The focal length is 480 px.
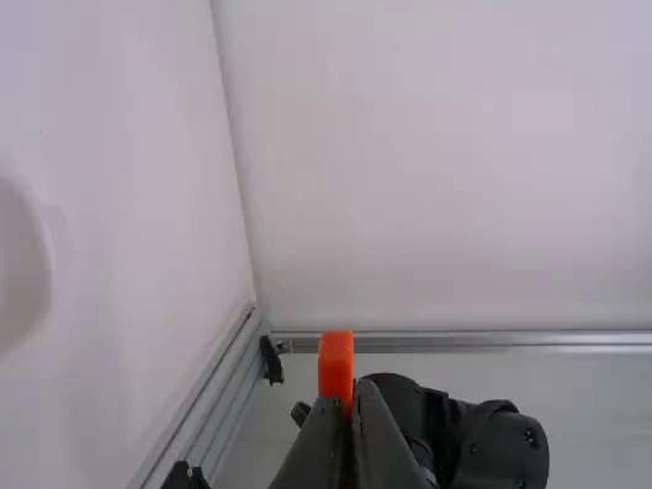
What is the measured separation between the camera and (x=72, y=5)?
0.501 meters

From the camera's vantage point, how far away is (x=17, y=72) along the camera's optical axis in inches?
16.92

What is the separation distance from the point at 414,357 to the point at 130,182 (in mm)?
676

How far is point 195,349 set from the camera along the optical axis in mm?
751

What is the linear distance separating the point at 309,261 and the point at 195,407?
0.387 m

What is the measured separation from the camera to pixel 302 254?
0.997 m

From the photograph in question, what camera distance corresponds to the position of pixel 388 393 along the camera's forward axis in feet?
0.998

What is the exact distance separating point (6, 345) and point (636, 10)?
0.947 meters

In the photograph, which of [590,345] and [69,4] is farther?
[590,345]

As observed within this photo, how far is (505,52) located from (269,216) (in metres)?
0.532

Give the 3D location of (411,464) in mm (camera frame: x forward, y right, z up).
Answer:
(64, 11, -29)

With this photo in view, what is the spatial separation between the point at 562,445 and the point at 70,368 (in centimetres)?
83.3

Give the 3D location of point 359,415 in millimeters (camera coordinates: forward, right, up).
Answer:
(78, 5, -28)

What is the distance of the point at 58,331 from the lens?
0.469 m

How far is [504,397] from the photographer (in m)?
0.943

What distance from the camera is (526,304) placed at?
0.947 metres

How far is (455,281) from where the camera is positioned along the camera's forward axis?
95.7 centimetres

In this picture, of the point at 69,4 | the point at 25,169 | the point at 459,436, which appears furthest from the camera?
the point at 69,4

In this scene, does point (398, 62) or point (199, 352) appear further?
point (398, 62)

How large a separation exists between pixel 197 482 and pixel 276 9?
75.7 centimetres

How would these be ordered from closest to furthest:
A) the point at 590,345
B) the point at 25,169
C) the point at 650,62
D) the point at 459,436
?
the point at 459,436 < the point at 25,169 < the point at 650,62 < the point at 590,345

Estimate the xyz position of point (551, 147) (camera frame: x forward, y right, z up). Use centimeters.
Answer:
(83.6, 40.3, 17.4)

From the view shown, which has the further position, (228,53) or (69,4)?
(228,53)
